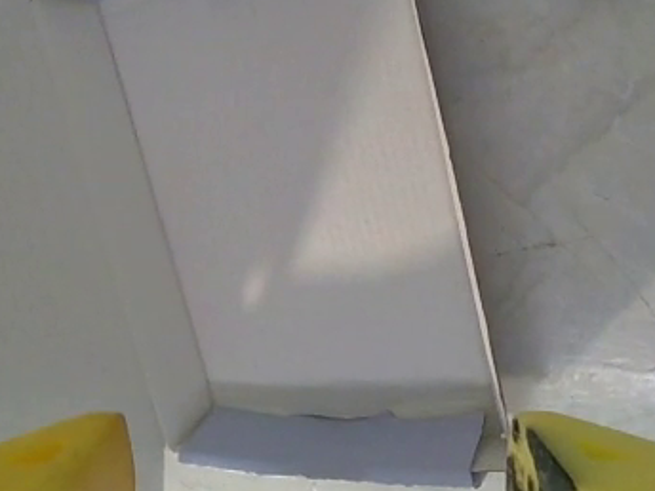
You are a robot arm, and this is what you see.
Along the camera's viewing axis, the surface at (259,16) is 0.267 m out.
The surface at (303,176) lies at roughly 0.283 m from the camera.
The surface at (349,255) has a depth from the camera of 0.288 m.
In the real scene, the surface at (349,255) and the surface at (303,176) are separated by 0.035 m, point to point.
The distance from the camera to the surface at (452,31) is 0.242 m.
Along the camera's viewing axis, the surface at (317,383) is 0.316 m out.
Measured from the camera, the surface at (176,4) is 0.278 m away.
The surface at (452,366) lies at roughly 0.287 m from the camera.
